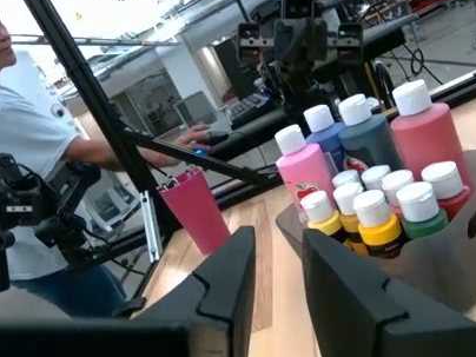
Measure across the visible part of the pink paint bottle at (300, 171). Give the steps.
Physical span ≈ 4.8 cm
Edges: (282, 180), (326, 161)
Span in pixels = √((326 - 282)² + (180 - 161)²) = 48 px
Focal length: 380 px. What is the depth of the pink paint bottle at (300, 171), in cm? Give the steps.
Depth = focal length × physical span / span in pixels = 380 × 4.8 / 48 = 38.0 cm
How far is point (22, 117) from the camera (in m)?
0.95
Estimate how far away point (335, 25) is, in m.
0.61
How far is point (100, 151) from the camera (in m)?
1.06
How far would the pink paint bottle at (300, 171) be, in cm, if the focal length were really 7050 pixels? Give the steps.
Depth = focal length × physical span / span in pixels = 7050 × 4.8 / 48 = 705.0 cm
